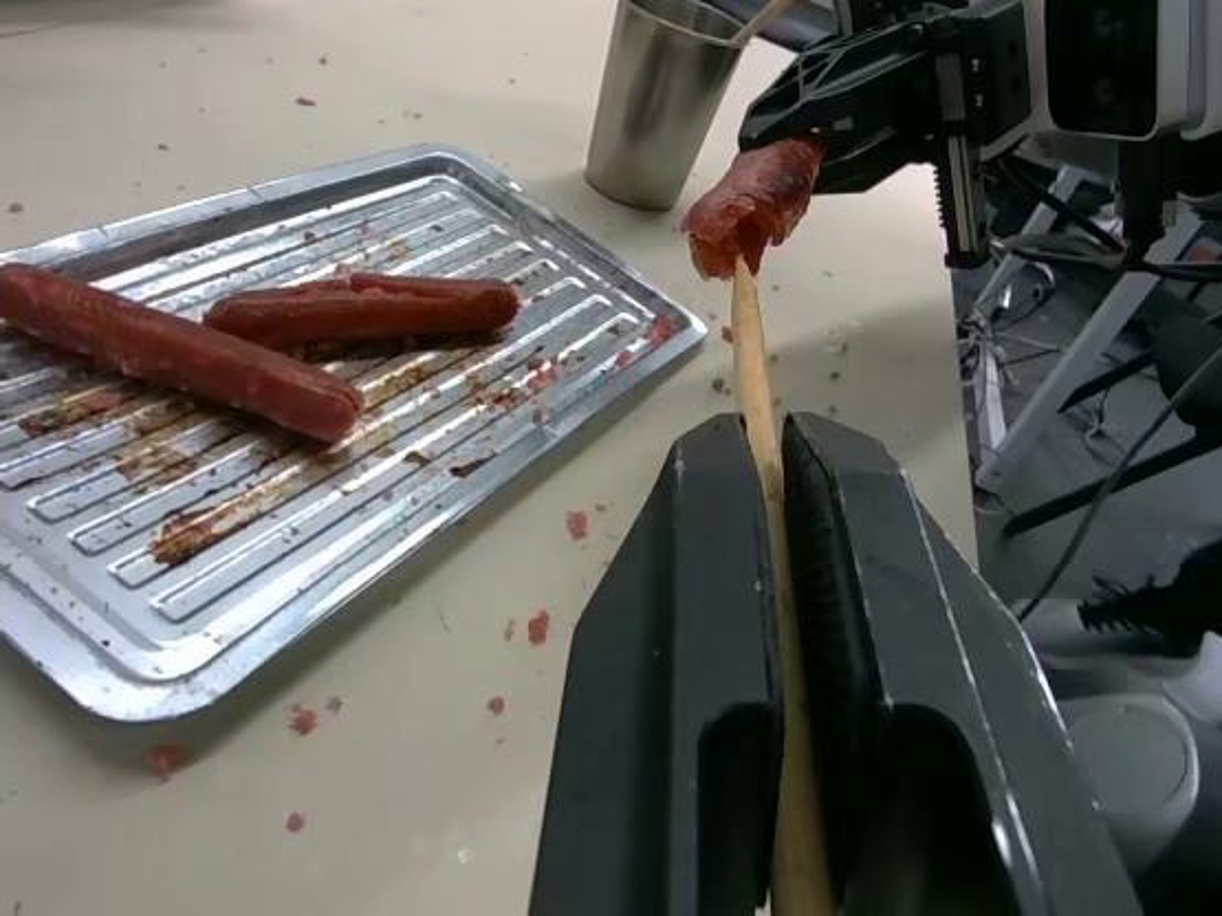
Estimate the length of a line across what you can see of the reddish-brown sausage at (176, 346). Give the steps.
True size ≈ 1.7 cm
Edges: (164, 383), (186, 321)
Size in the image = √((186 - 164)² + (383 - 321)²) = 66 px
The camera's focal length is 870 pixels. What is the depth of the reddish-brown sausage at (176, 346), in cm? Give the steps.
Distance = focal length · true size / size in the image = 870 · 1.7 / 66 = 22.4 cm
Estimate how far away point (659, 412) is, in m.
0.285
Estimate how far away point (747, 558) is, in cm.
6.9
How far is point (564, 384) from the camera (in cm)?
28.0
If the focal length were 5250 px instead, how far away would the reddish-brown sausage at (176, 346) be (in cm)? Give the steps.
Distance = focal length · true size / size in the image = 5250 · 1.7 / 66 = 135.2 cm
